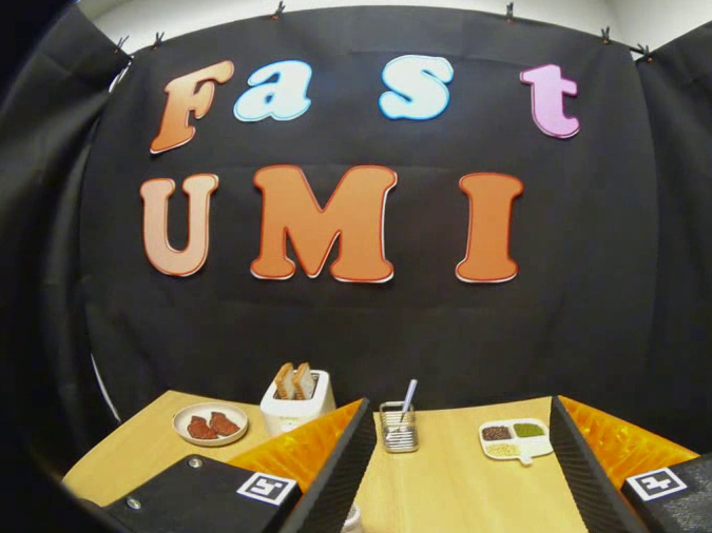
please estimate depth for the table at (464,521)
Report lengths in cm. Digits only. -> 38.9
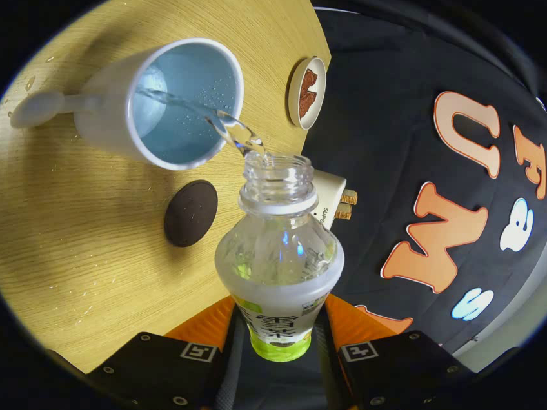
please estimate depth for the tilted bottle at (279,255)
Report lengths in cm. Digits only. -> 8.4
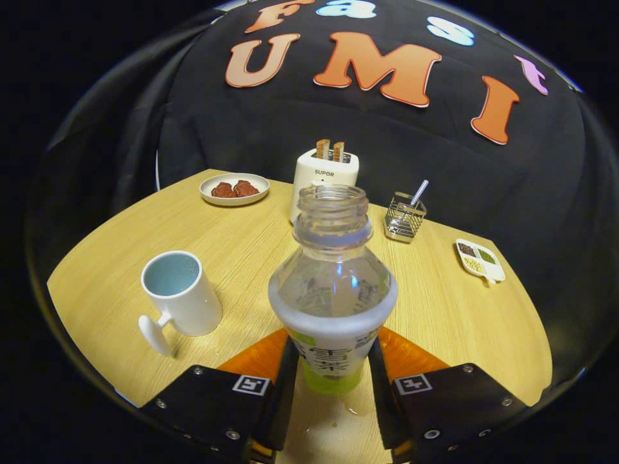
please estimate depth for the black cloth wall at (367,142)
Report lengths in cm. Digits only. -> 56.9
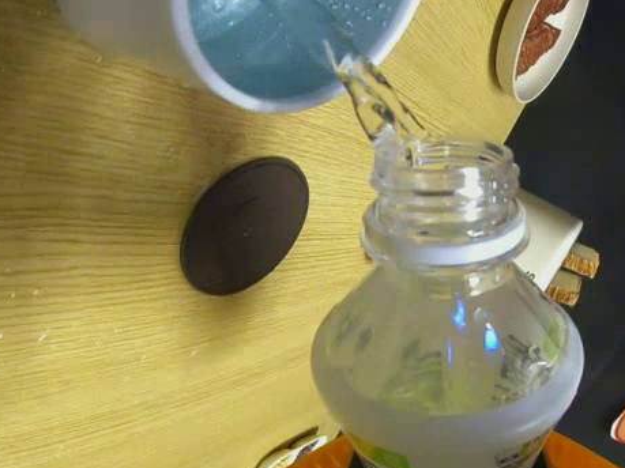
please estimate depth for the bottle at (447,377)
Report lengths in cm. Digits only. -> 7.8
